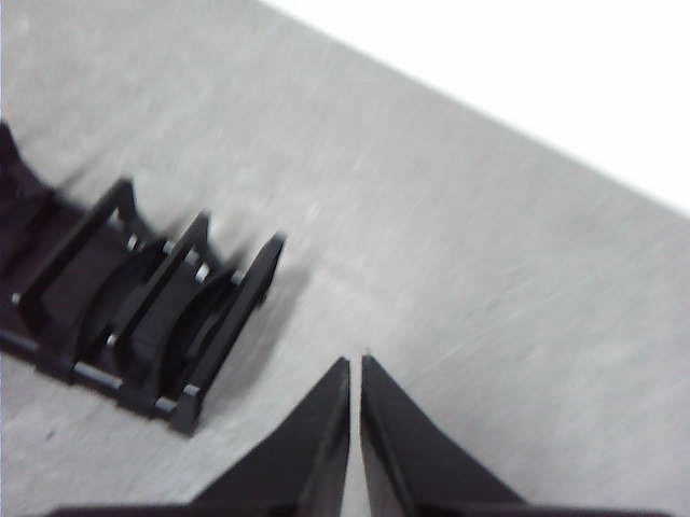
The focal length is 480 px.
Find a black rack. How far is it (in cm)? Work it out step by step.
Position in the image: (72, 315)
Endpoints: (64, 380), (135, 205)
Apparent size = sqrt((135 - 64)^2 + (380 - 205)^2) = 189 px
Real size: about 12.0 cm
Depth = focal length * real size / apparent size = 480 * 12.0 / 189 = 30.5 cm
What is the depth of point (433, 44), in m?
0.60
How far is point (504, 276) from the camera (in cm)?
47.5
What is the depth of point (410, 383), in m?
0.38
